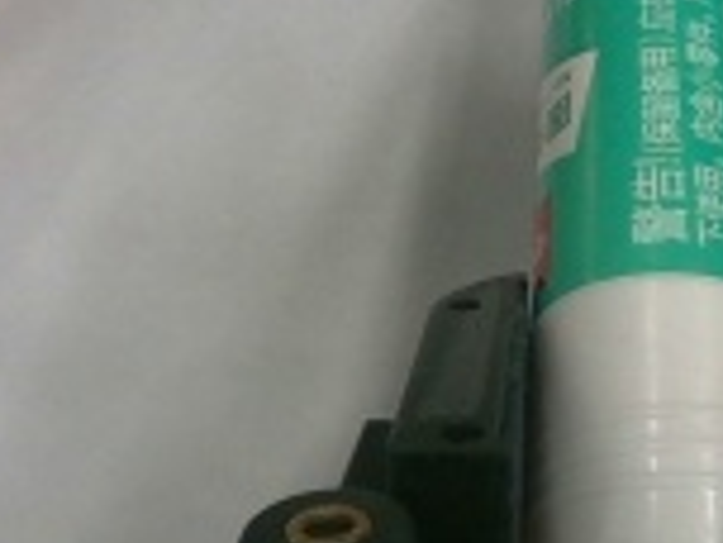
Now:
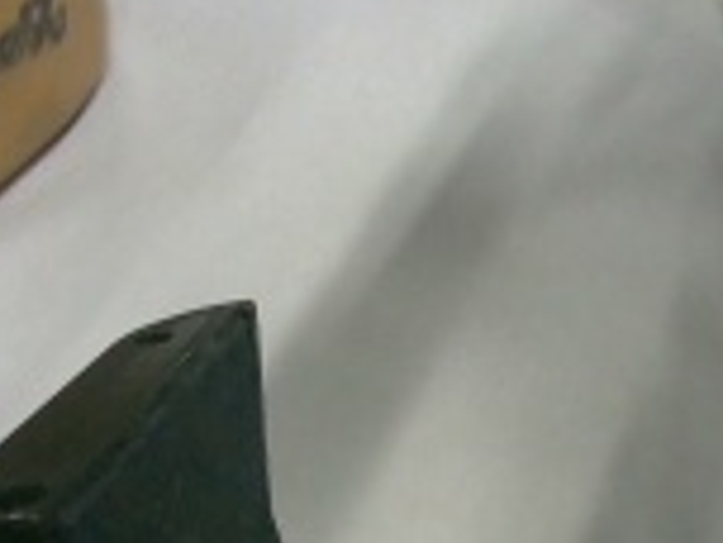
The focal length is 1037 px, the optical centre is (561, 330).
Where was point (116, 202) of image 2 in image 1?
[81, 34]
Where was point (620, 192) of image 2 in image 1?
out of view
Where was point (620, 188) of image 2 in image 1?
out of view
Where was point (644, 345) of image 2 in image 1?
hidden
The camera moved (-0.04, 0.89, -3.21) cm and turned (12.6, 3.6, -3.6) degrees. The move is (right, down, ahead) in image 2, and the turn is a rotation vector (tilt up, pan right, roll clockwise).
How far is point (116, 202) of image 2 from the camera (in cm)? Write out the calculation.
Same point in image 1: (81, 34)
Lens distortion: small
Without the rotation = (81, 34) rotated by (-12.6, -3.6, 3.6) degrees = (33, 233)
Shift in x = 33 - 116 = -83 px
Pixels from centre = 33 - 561 = -528 px
Depth = (focal length · move right - pixels from centre · move ahead) / shift = (1037 · (-0.04) - (-528) · (-3.21)) / (-83) = (-41.48 - 1694.88) / (-83) = -1736.36 / (-83) = 20.9 cm
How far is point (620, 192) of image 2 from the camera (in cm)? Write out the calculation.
Same point in image 1: out of view, so can't triangulate
Estimated depth ≈ 23.0 cm
